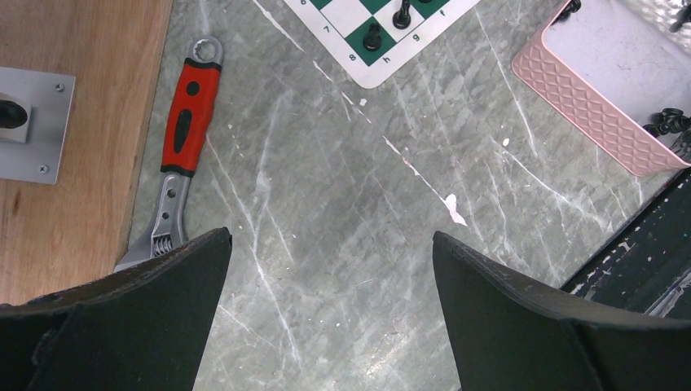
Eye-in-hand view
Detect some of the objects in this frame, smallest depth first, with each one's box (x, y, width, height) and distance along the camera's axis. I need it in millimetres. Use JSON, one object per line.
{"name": "wooden board", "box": [0, 0, 172, 304], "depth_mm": 310}
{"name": "pink plastic basket", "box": [512, 0, 179, 176], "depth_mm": 312}
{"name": "metal plate", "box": [0, 67, 75, 117], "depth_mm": 315}
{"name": "black chess piece", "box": [363, 23, 18, 28], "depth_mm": 337}
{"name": "black chess piece", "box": [393, 0, 18, 29], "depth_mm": 339}
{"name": "green white chessboard", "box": [284, 0, 195, 89], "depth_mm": 342}

